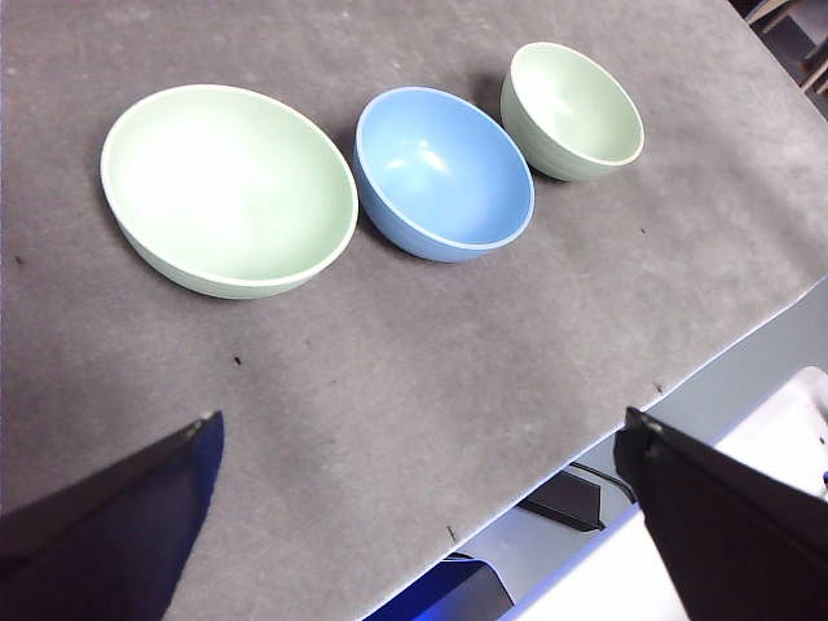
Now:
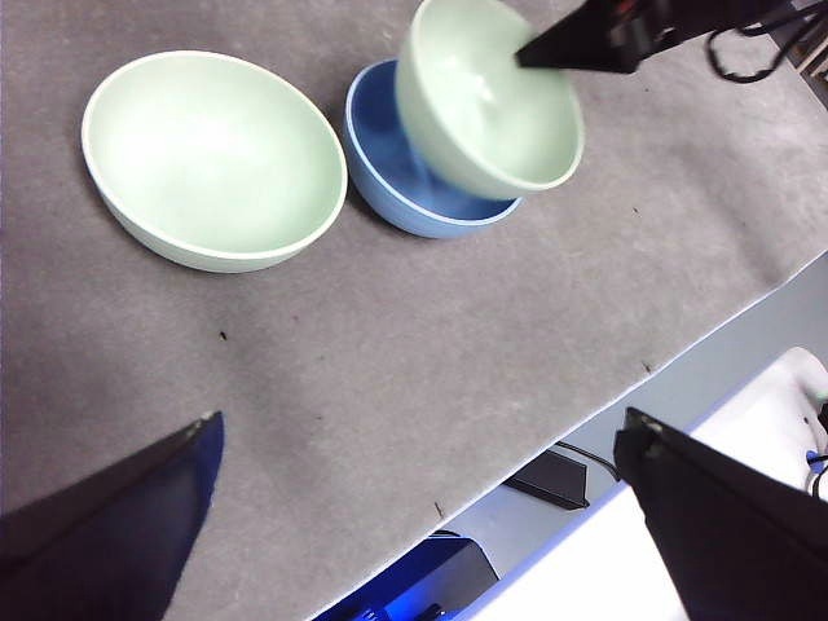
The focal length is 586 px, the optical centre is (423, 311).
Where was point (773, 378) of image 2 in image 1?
[787, 398]
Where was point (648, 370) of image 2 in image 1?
[659, 391]
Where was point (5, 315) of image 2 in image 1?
[26, 343]
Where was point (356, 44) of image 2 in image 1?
[366, 74]
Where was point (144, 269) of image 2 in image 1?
[160, 296]
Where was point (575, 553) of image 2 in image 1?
[589, 576]
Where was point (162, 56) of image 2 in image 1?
[178, 90]
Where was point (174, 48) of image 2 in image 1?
[188, 81]
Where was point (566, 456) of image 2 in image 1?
[579, 476]
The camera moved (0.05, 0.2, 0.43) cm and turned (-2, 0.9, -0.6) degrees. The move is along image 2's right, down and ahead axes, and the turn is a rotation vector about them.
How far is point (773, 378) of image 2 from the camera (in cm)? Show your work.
In image 1: (787, 398)
Lens distortion: small
Corrected for the turn = (787, 398) rotated by (2, -0.9, 0.6) degrees = (772, 380)
Parallax in y = 380 - 378 = 2 px, too small to triangulate
Depth: about 52.2 cm
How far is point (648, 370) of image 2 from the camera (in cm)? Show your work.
In image 1: (659, 391)
Lens distortion: small
Corrected for the turn = (659, 391) rotated by (2, -0.9, 0.6) degrees = (647, 372)
Parallax in y = 372 - 370 = 2 px, too small to triangulate
Depth: about 47.4 cm
